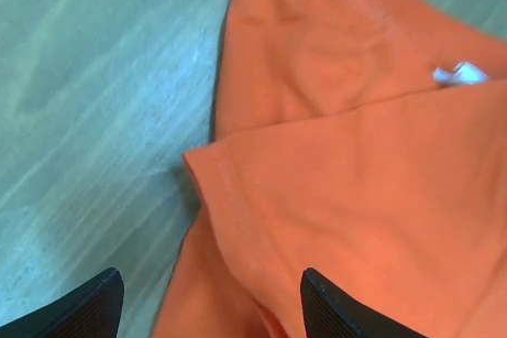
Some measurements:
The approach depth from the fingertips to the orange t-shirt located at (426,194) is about 7 cm.
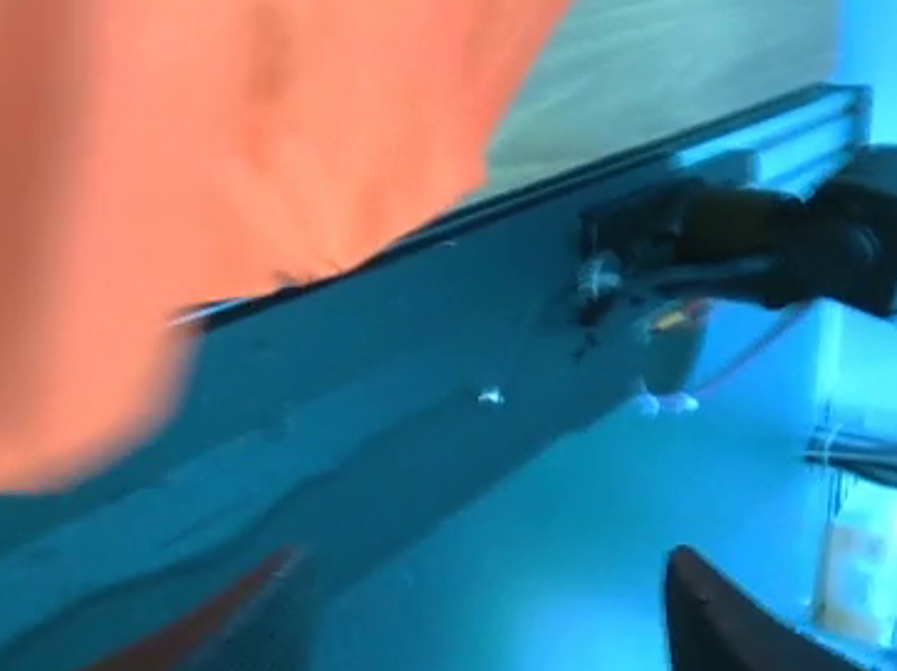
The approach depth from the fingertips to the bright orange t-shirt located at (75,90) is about 16 cm.
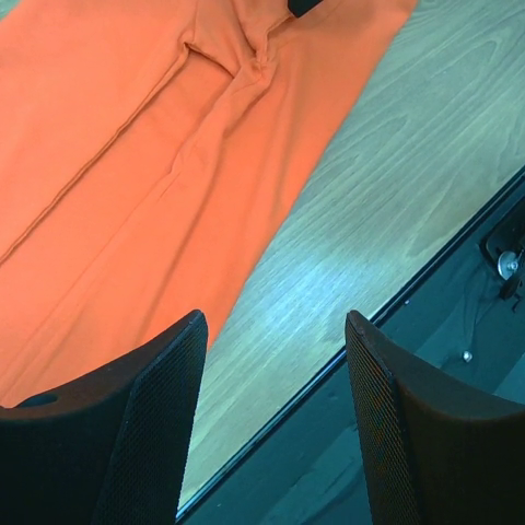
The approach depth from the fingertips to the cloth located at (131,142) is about 18 cm.
